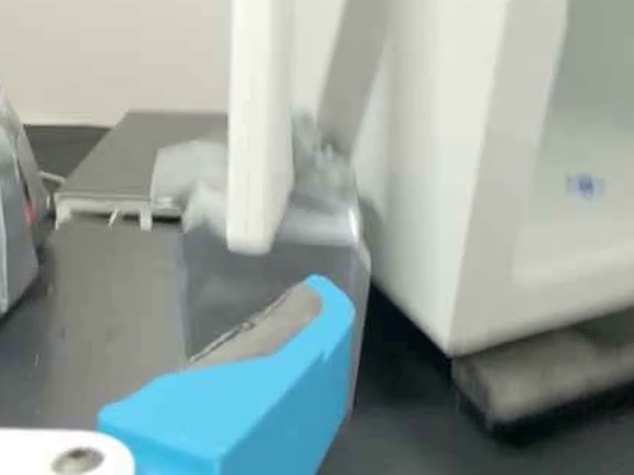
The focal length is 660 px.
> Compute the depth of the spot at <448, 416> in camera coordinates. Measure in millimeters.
371
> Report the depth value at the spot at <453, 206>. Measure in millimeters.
317
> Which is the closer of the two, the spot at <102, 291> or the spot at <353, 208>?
spot at <353, 208>
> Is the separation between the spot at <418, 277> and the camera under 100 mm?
No.
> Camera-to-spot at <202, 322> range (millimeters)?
334
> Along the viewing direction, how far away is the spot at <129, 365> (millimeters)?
402
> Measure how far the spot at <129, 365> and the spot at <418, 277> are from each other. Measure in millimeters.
184
